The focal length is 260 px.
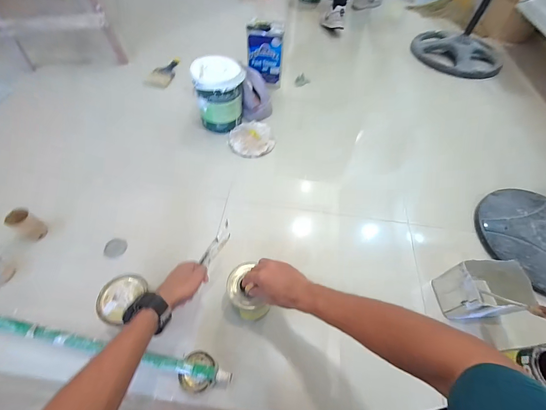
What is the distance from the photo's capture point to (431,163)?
1.74 meters

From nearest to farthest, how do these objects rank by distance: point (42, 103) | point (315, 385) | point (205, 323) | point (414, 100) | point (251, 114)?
point (315, 385)
point (205, 323)
point (251, 114)
point (42, 103)
point (414, 100)

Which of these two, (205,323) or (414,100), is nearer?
(205,323)

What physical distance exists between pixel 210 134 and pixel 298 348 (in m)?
0.79

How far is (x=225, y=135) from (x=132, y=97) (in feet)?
2.86

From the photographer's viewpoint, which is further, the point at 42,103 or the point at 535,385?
the point at 42,103

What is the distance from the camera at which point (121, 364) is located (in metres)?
0.30

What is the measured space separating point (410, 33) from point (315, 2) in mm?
728

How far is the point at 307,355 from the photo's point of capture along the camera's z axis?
2.054 feet

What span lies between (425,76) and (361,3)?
0.69m

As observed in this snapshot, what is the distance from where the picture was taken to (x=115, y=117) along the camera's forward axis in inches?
59.59

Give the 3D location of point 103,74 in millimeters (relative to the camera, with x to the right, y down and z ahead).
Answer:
(-884, -678, 1372)

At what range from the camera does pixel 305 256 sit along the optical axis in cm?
80.0

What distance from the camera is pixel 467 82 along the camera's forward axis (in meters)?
1.60

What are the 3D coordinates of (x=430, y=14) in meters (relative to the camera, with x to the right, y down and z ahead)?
(1.049, -1.272, 1.759)

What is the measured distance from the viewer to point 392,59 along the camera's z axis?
208.3 centimetres

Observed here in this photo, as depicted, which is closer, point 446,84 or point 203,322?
point 203,322

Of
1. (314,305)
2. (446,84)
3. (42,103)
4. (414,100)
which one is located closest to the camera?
(314,305)

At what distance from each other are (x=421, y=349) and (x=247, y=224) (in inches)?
23.23

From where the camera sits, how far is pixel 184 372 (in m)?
0.52

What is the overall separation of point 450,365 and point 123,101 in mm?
1779

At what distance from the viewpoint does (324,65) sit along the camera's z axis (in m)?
1.69

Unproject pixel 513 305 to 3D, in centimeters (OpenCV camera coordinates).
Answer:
(53.7, 22.4, 58.8)
